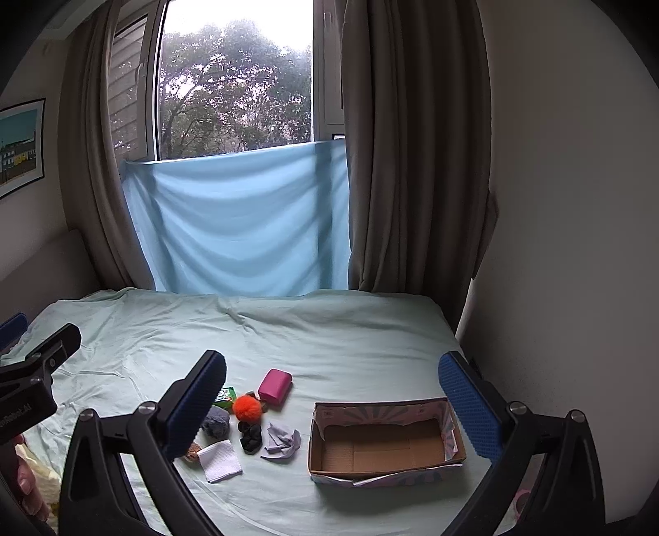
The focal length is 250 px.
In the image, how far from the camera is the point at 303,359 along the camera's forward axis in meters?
0.767

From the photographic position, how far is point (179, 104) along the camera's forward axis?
87.0 cm

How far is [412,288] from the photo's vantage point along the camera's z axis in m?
1.090

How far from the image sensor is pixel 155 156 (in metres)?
0.977

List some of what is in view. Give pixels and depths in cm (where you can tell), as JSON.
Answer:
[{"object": "wall", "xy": [577, 206]}, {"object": "empty open cardboard box", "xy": [383, 445], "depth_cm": 49.9}, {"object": "pouch", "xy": [275, 386], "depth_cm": 63.6}]

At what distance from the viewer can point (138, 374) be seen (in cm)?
65.1

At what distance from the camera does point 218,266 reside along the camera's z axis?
1.257 meters

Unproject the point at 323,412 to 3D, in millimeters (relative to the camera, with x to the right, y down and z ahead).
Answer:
(-17, 303, 529)

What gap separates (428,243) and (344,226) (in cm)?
39.0

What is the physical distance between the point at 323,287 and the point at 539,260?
1.007m

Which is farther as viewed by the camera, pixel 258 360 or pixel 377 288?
pixel 377 288

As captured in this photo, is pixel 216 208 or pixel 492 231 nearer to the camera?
pixel 492 231

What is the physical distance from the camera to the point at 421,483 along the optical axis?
1.315ft

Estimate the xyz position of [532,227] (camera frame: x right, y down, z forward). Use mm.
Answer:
(621, -166, 580)

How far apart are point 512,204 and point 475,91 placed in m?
0.459

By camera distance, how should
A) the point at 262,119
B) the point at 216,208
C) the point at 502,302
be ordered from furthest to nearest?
the point at 216,208 > the point at 262,119 > the point at 502,302

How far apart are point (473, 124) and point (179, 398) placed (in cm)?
107.3

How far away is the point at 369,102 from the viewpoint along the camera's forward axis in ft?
2.249
